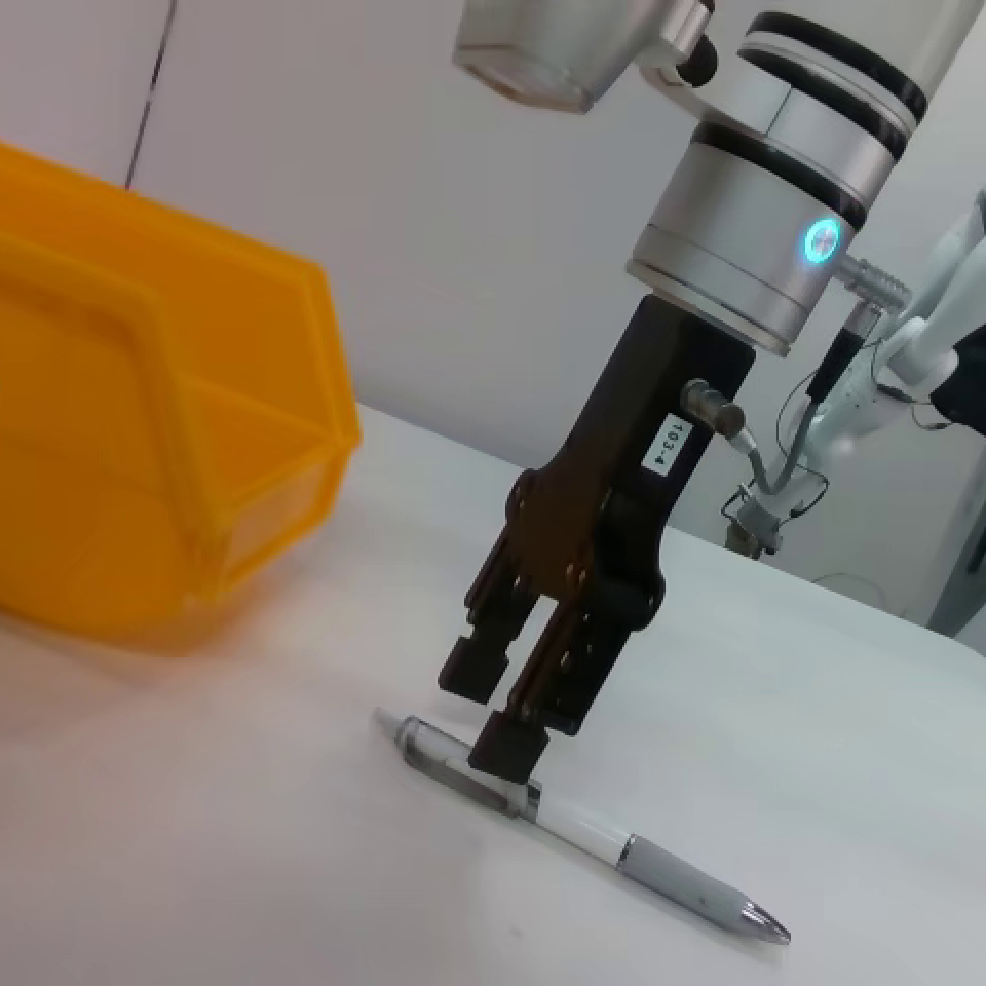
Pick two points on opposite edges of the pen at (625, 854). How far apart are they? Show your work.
Real span: about 15.1 cm
Opposite edges: (376, 722), (790, 942)
Span in the image = sqrt((790 - 376)^2 + (942 - 722)^2) = 469 px
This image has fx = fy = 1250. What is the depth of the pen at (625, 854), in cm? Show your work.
Depth = focal length * real span / span in the image = 1250 * 15.1 / 469 = 40.2 cm
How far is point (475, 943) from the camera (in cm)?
33.4
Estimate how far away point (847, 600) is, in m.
0.751
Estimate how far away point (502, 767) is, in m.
0.380
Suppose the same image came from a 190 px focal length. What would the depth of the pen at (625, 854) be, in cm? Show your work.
Depth = focal length * real span / span in the image = 190 * 15.1 / 469 = 6.1 cm
